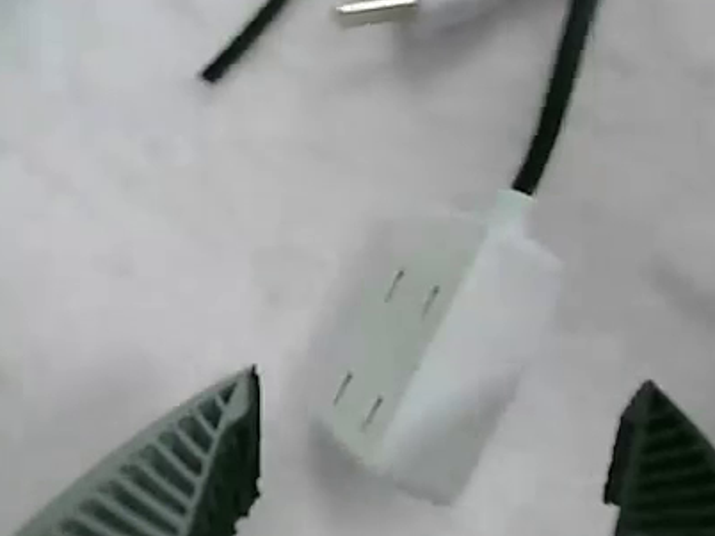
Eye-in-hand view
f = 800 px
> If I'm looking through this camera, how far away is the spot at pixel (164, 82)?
Approximately 6.7 in.
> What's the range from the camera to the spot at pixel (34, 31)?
Approximately 6.9 in.
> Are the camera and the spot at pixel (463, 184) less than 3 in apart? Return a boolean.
False
